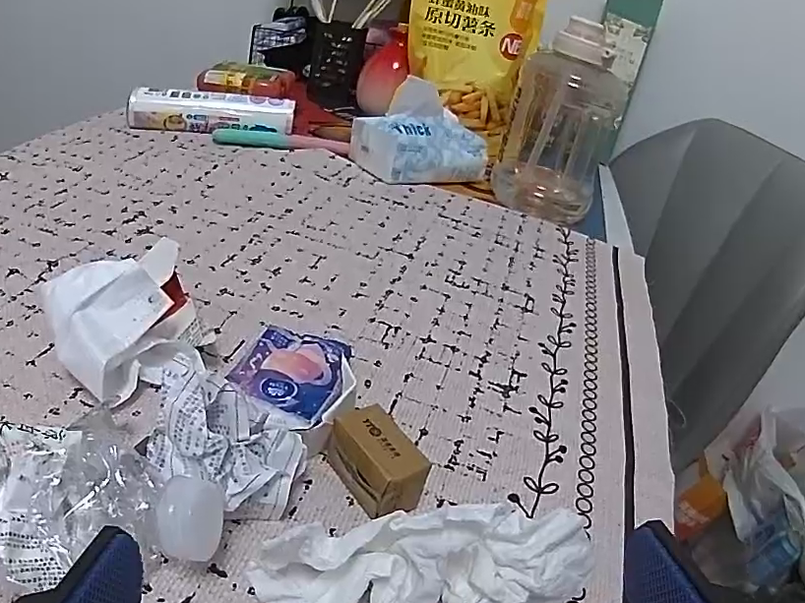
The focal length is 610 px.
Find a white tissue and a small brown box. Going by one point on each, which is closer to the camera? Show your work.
White tissue: pixel (493, 563), depth ≈ 23.1 cm
Small brown box: pixel (379, 465), depth ≈ 26.6 cm
Depths: 23.1 < 26.6
Answer: white tissue
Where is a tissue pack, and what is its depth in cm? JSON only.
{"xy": [401, 150], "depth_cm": 60.4}
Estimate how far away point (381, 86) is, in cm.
79.4
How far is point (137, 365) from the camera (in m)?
0.31
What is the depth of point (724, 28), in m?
0.81
